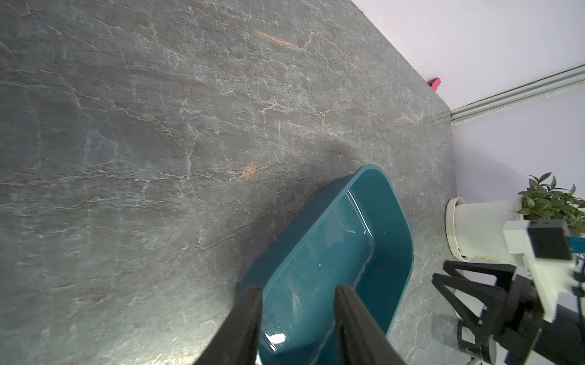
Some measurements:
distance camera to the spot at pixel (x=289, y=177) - 0.257 m
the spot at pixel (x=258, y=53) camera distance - 0.252 m
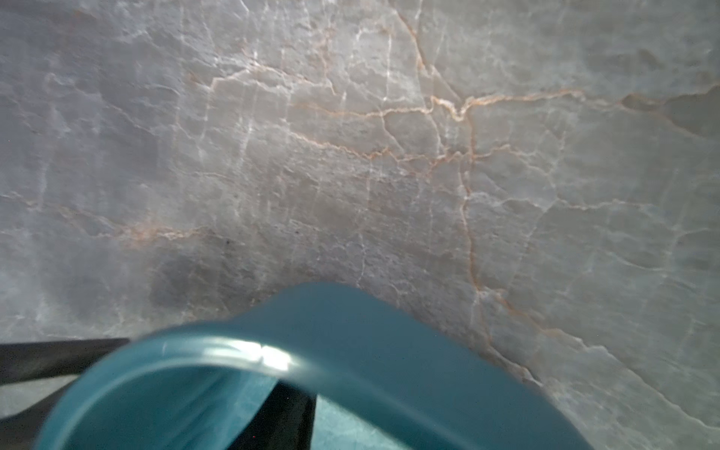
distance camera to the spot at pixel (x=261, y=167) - 0.110 m
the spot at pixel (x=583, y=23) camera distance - 0.088 m
